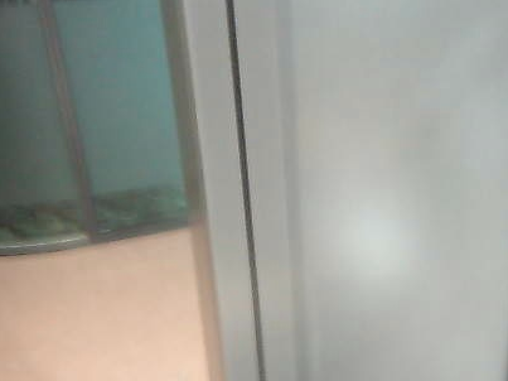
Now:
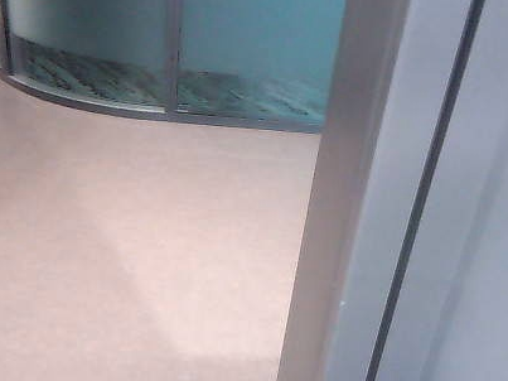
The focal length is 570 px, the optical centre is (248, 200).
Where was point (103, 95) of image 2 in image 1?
[24, 233]
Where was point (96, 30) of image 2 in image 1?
[4, 181]
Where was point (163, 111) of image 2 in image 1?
[86, 236]
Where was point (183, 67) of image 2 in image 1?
[95, 192]
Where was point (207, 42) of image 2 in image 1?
[112, 166]
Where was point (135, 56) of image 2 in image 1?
[47, 194]
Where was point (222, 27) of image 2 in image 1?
[123, 150]
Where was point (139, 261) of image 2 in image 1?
out of view
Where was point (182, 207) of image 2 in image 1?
[125, 332]
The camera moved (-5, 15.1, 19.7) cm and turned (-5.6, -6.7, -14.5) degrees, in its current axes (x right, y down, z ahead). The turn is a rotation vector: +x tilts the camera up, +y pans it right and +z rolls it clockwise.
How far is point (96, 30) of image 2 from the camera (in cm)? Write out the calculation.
Match in image 1: (4, 181)
Lens distortion: small
Corrected for the turn = (4, 181) rotated by (5.6, 6.7, 14.5) degrees = (95, 76)
Parallax in y = 76 - 30 = 46 px
Pixels from centre = 76 - 200 = -124 px
Depth = (focal length · move down - pixels from centre · move ahead) / parallax = (570 · 15.1 - (-124) · 19.7) / 46 = (8607 - (-2442.8)) / 46 = 11049.8 / 46 = 240.2 cm
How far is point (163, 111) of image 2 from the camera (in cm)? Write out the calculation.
Match in image 1: (86, 236)
Lens distortion: small
Corrected for the turn = (86, 236) rotated by (5.6, 6.7, 14.5) degrees = (158, 148)
Parallax in y = 148 - 111 = 37 px
Pixels from centre = 148 - 200 = -52 px
Depth = (focal length · move down - pixels from centre · move ahead) / parallax = (570 · 15.1 - (-52) · 19.7) / 37 = (8607 - (-1024.4)) / 37 = 9631.4 / 37 = 260.3 cm
